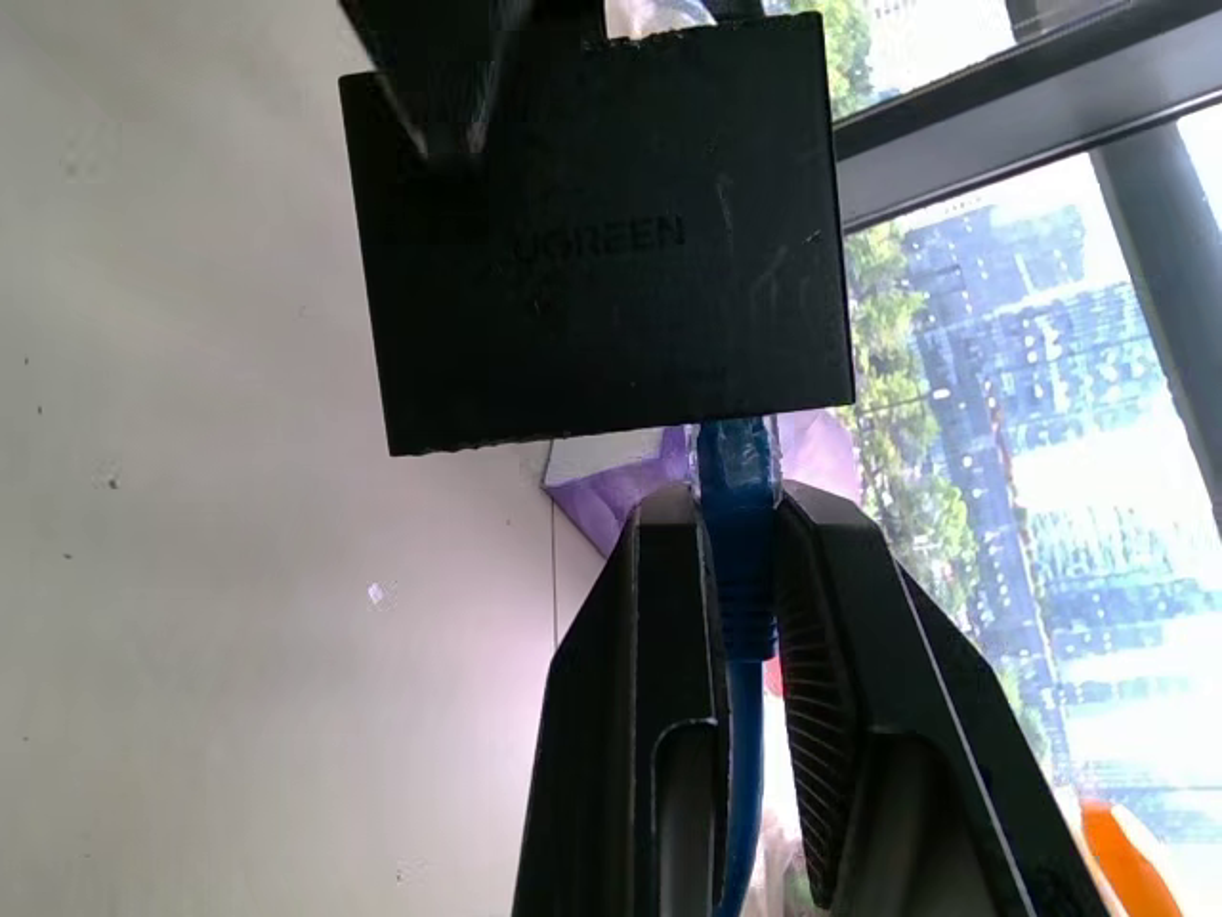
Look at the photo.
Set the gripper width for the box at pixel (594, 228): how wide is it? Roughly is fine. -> around 5 centimetres
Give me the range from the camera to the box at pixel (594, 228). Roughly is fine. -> around 9 centimetres
